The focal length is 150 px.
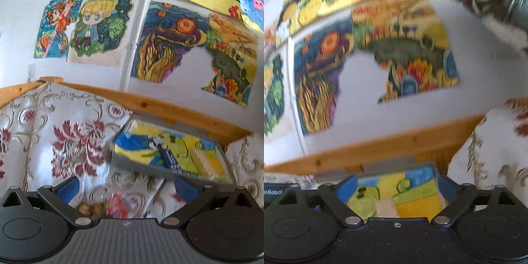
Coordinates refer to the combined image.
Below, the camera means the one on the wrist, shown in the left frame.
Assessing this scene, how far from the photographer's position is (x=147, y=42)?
1.719 feet

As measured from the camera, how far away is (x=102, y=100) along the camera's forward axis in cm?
47.2

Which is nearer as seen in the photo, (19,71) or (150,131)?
(150,131)

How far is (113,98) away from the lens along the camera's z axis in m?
0.556

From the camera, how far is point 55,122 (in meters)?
0.355

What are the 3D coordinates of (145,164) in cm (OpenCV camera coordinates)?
(3.0, 7.5, 33.9)

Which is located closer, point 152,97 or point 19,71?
point 152,97

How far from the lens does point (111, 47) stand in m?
0.554

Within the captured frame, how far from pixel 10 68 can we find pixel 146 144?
3.186 feet

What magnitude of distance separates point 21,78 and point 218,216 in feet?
3.297

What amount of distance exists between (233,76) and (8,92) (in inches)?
34.02

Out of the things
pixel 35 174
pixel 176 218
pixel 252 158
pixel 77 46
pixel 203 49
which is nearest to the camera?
pixel 176 218

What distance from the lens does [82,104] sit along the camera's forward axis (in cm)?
42.2

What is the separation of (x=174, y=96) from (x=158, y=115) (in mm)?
117

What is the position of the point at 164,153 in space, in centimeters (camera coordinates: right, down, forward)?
(9.4, 6.2, 42.5)

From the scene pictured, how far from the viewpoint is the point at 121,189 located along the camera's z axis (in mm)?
342

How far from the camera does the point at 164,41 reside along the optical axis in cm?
51.1
